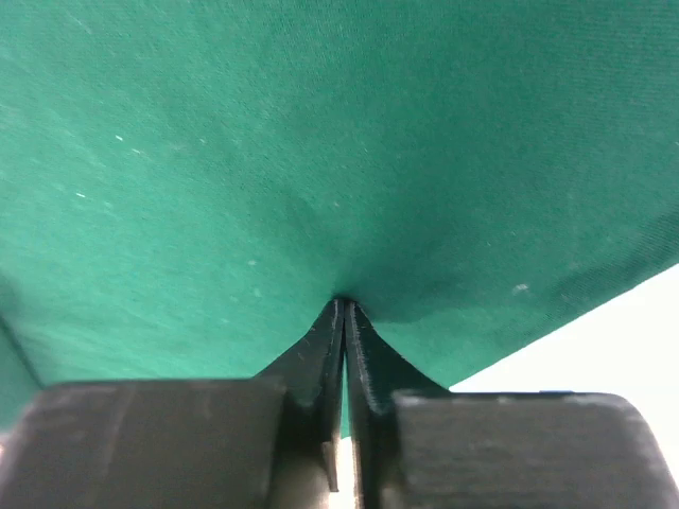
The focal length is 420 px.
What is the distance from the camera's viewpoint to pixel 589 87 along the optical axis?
8.1 centimetres

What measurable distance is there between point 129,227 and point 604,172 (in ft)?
0.456

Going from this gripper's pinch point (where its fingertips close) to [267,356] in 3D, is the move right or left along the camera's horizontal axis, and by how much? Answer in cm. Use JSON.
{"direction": "left", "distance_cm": 3.5}

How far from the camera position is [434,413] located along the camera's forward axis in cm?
3.2

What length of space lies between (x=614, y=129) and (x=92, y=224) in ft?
0.504

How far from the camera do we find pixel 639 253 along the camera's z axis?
0.107 m

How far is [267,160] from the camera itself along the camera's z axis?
4.26 inches

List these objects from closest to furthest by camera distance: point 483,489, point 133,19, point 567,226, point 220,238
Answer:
point 483,489 < point 133,19 < point 567,226 < point 220,238

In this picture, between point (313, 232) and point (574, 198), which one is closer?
point (574, 198)

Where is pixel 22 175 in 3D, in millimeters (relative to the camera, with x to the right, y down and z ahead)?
(-102, -27, 129)

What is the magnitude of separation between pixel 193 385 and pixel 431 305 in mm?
113

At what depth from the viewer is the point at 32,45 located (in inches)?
3.72

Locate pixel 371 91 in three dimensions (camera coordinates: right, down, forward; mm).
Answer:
(5, -36, 89)

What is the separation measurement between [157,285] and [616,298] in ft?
0.522

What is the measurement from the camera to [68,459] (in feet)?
0.099

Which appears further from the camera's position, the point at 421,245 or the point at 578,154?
the point at 421,245

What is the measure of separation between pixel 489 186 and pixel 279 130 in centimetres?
5.3

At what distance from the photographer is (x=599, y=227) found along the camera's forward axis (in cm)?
10.4

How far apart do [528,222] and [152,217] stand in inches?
4.43

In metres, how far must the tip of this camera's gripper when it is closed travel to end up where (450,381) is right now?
0.059

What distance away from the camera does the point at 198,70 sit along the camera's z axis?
0.092 meters

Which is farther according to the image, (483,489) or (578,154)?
(578,154)

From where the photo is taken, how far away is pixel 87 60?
9.5 cm

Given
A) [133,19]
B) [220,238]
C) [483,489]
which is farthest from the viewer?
[220,238]

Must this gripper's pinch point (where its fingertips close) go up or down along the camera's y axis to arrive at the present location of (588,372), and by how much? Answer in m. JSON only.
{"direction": "down", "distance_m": 0.023}

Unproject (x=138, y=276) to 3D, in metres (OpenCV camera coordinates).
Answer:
(-0.081, 0.006, 0.161)

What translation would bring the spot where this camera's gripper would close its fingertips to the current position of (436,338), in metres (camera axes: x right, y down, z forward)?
(0.034, 0.011, 0.004)
